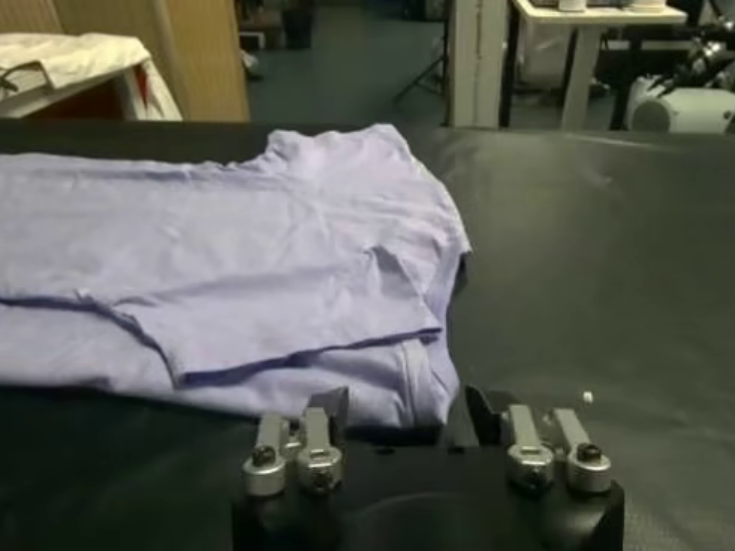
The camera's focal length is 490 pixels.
Give me the depth of the shirt near (x=205, y=255). Answer in cm. Round it. Digits only.
Answer:
39
Roughly how much farther back than the spot at (x=624, y=379) is the spot at (x=460, y=86)? Answer in cm. Round it. Digits only.
Answer:
95
For this image, determine the depth of the spot at (x=26, y=246). Answer in cm. Round it. Digits only.
Answer:
41
